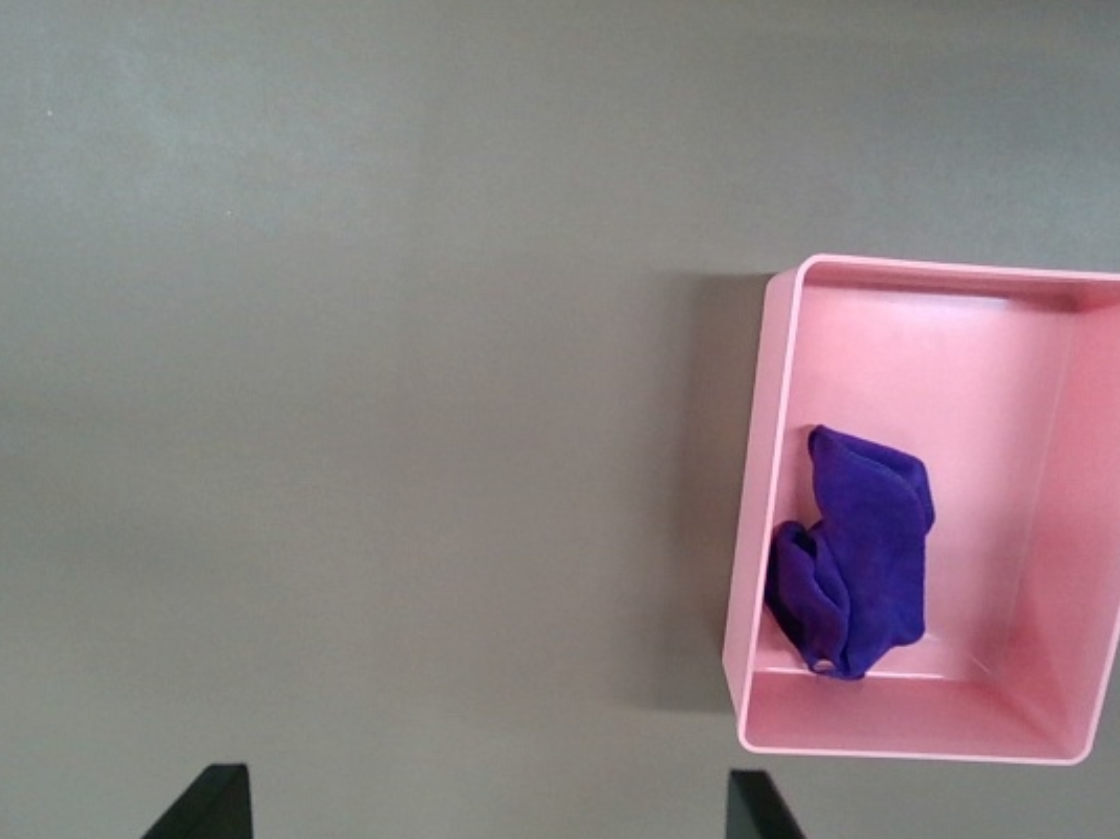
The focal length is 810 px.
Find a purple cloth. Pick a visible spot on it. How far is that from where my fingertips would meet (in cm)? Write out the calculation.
Where the fingertips would meet: at (498, 787), depth ≈ 16.4 cm
Purple cloth: at (846, 574), depth ≈ 55.9 cm
Forward = object depth - fingertip depth = 55.9 - 16.4 = 39.5 cm
Right of the fingertips ≈ 21.5 cm
Down from the fingertips ≈ -0.3 cm
Distance = √(forward² + right² + down²) = √(39.5² + 21.5² + (-0.3)²) = 45.0 cm
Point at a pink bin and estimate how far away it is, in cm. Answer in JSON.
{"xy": [1033, 383], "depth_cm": 58.1}
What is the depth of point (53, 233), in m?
0.550
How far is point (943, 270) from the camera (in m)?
0.477
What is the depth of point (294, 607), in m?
0.620
